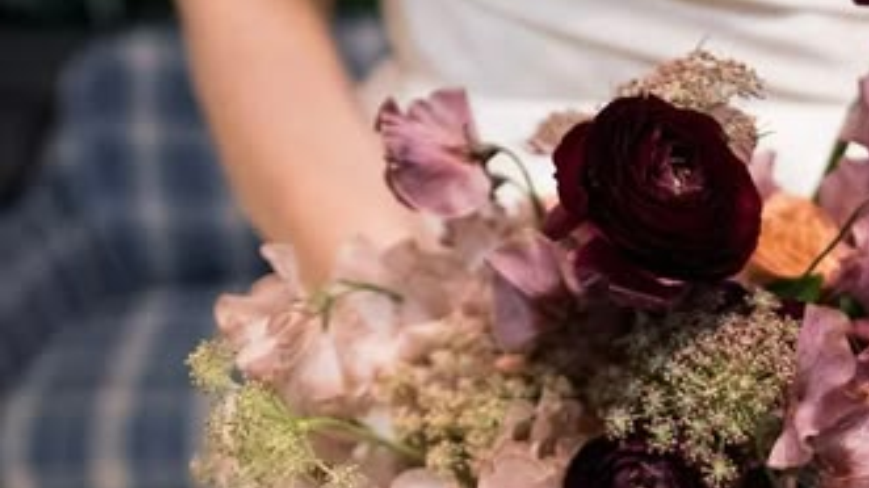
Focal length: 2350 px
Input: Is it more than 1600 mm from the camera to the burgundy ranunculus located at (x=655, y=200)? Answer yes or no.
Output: No
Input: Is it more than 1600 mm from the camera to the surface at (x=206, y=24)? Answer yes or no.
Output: No
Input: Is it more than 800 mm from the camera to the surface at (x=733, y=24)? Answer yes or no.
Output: Yes
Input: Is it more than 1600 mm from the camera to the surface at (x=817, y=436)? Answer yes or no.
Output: No
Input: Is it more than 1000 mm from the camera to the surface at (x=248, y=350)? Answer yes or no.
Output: No
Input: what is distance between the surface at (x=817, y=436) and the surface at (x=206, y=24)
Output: Approximately 49.5 cm
